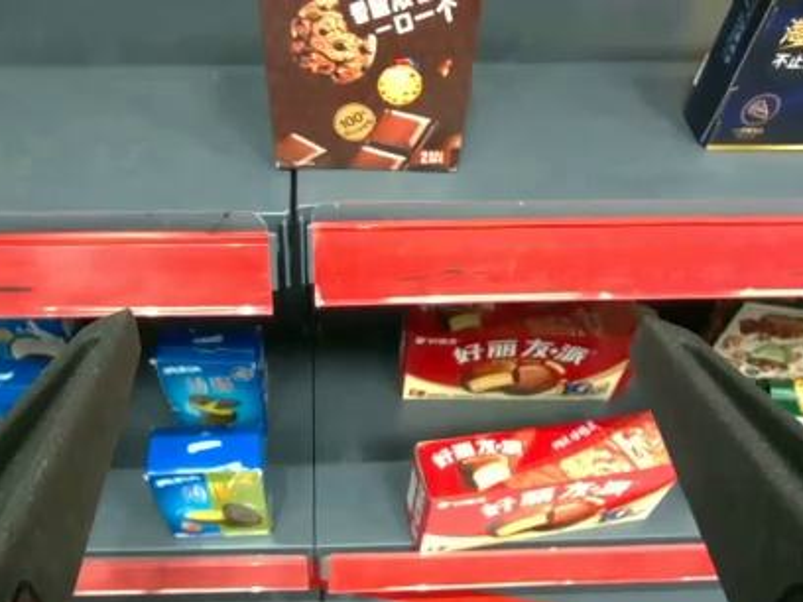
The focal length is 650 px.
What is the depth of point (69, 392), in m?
0.097
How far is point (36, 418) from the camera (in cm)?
9.3
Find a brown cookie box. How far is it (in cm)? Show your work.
Pixel: (367, 79)
Opposite edges: (268, 85), (471, 85)
Span in the image = 471 - 268 = 203 px
Actual span ≈ 9.1 cm
Distance from the camera = focal length · actual span / span in the image = 650 · 9.1 / 203 = 29.1 cm
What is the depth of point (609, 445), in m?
0.553
